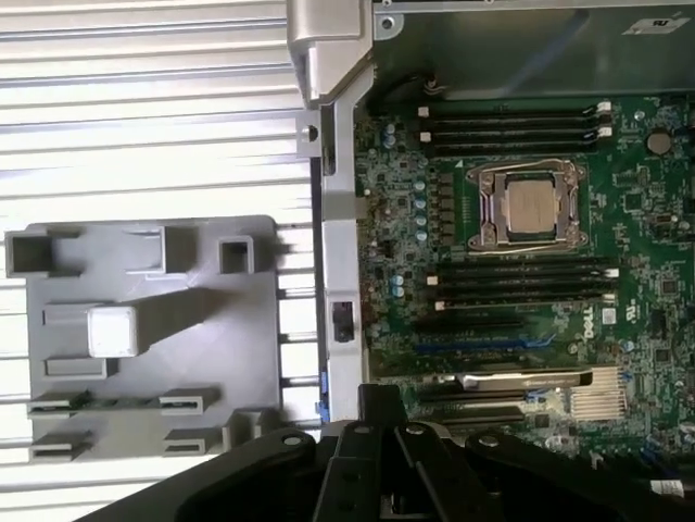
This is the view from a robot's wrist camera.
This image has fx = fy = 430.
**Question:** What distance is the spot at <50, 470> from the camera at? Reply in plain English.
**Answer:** Maybe 38.0 cm.

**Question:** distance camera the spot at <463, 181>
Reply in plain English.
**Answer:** Looks like 35.7 cm.

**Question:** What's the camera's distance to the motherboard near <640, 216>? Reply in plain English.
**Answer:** The depth is 35.8 cm.

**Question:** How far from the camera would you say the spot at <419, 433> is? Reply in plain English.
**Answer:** 10.5 cm.

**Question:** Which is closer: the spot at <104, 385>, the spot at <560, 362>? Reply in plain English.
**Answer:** The spot at <560, 362> is the nearer one.

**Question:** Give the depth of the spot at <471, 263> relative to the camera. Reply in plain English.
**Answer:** Maybe 35.6 cm.

